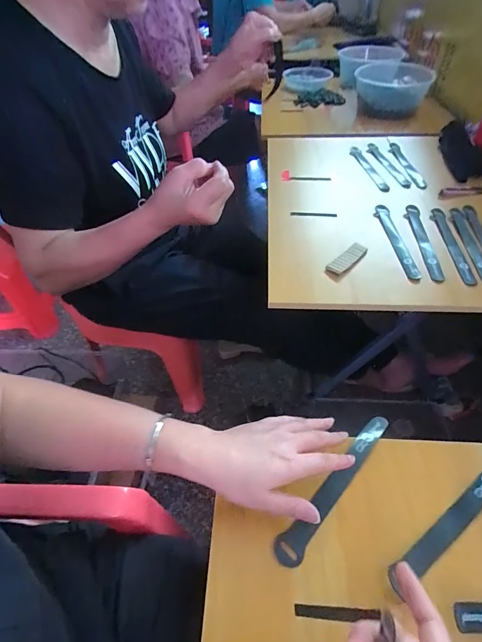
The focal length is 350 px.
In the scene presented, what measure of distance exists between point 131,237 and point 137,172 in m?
0.268

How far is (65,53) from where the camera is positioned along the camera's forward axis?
0.569 meters

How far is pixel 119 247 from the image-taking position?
0.490m

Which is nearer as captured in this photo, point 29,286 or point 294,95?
point 29,286

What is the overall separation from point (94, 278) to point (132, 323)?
0.665ft

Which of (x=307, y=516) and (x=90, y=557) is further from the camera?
(x=90, y=557)

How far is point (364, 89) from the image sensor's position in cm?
136.2

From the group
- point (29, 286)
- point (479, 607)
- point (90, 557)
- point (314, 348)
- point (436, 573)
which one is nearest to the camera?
point (479, 607)

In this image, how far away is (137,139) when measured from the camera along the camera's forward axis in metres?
0.668

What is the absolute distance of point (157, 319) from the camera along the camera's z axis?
2.328 feet

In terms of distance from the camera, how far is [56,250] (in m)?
0.492

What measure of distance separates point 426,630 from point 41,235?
1.977 ft

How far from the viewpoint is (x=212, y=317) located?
2.332 ft

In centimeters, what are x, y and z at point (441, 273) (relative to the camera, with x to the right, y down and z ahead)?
(32.2, -7.6, 56.1)

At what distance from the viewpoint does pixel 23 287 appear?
4.065 feet

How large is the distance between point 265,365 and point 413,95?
3.880ft

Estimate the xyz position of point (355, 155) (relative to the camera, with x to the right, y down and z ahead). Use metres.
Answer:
(0.294, -0.424, 0.894)

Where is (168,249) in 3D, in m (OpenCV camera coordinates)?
(-0.154, -0.151, 0.736)

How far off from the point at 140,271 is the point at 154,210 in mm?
200

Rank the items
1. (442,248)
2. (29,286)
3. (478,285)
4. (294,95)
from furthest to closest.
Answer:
(294,95), (29,286), (442,248), (478,285)

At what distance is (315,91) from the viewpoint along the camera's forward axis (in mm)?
1647

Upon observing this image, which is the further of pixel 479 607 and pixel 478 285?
pixel 478 285

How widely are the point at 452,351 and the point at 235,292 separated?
1.999 ft
